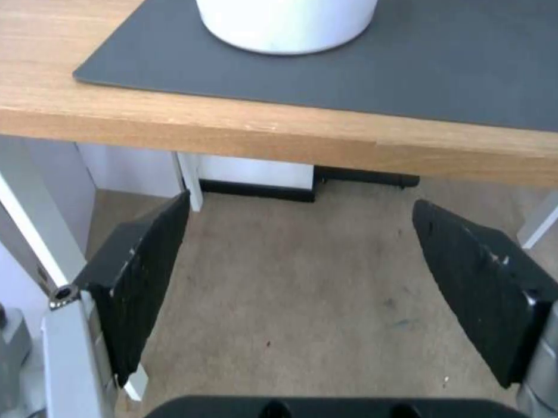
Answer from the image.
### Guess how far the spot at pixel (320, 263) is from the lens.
~1.068 m

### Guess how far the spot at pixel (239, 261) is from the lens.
~1.073 m

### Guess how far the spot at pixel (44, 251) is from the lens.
~0.446 m

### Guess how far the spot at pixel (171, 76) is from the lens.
~0.269 m

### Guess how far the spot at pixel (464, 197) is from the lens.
~1.244 m

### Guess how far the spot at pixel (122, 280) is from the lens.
~0.081 m

